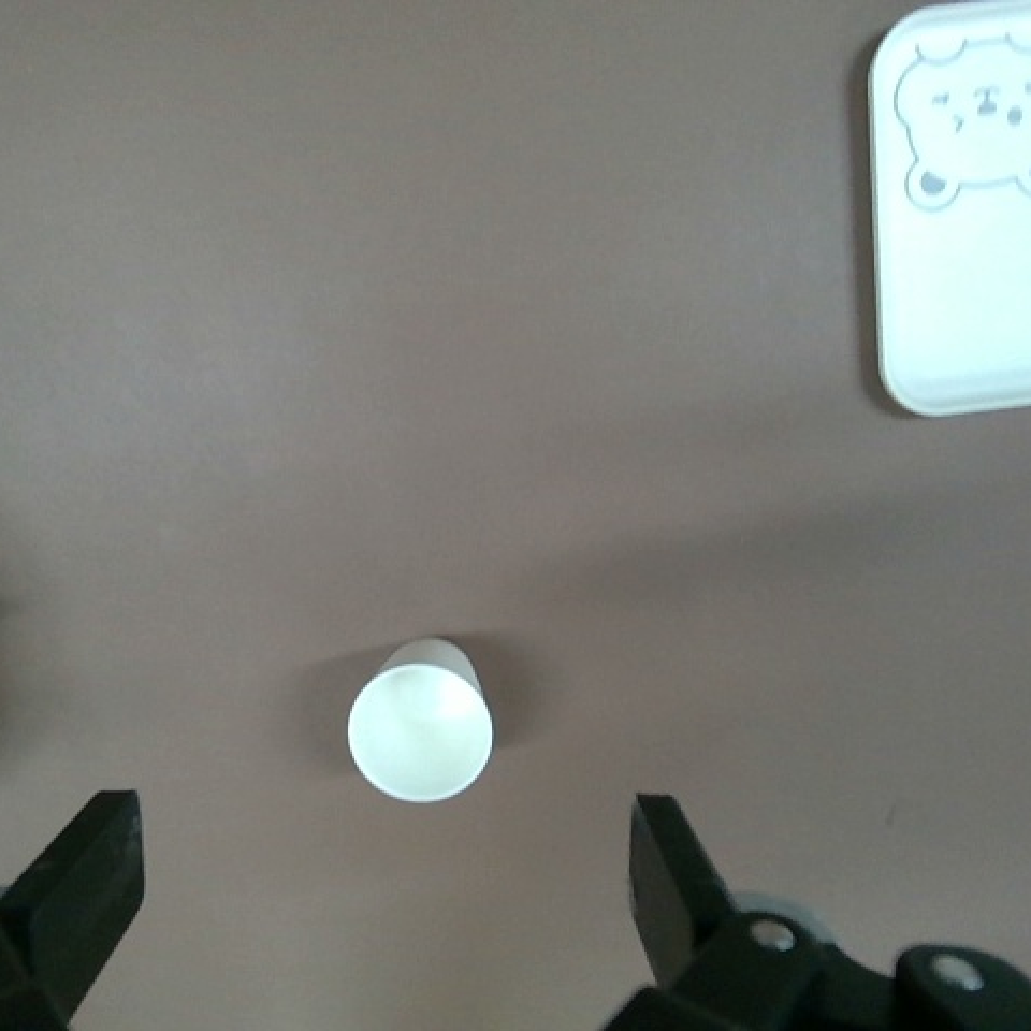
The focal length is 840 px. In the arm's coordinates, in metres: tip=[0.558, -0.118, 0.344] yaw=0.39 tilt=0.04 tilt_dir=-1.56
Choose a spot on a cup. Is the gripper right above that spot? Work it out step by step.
Cup: pixel (419, 731)
Spot straight below the gripper: (430, 557)
Offset right in the picture ~ -0.005 m
Offset up in the picture ~ -0.083 m
Picture right, in the arm's axes = (cos(yaw), sin(yaw)) = (cos(0.39), sin(0.39)) = (0.925, 0.380)
Picture up, in the arm's axes = (-sin(yaw), cos(yaw)) = (-0.380, 0.925)
Move = offset right * picture right + offset up * picture up = -0.005 * (0.925, 0.380) + (-0.083) * (-0.380, 0.925) = (0.027, -0.079) m
New position = tip + move = (0.558, -0.118) + (0.027, -0.079) = (0.585, -0.197) m
Distance to move = sqrt(0.027**2 + (-0.079)**2) = 0.083 m
Lined up (within 0.02 m)? 0.083 >= 0.02, so no
